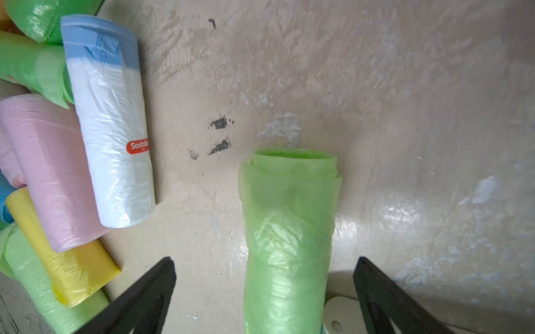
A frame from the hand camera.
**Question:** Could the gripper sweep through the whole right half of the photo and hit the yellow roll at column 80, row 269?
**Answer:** No

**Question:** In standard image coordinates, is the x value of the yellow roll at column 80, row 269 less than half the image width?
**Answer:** Yes

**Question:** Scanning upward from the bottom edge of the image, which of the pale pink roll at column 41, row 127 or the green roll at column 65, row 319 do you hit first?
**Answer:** The green roll

